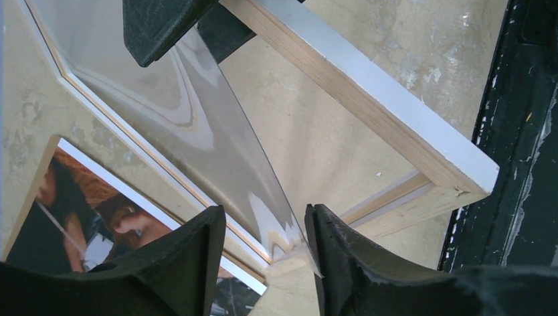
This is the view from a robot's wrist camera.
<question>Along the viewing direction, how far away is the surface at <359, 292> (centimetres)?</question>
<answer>~6.0 centimetres</answer>
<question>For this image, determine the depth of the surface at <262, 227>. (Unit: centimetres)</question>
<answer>~40.5 centimetres</answer>
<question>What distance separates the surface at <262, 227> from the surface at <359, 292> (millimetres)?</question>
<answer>~355 millimetres</answer>
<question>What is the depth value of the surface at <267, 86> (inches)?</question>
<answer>~15.1 inches</answer>
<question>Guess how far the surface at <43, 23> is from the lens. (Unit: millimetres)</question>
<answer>~442 millimetres</answer>
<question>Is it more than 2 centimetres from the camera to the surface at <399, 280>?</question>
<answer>yes</answer>
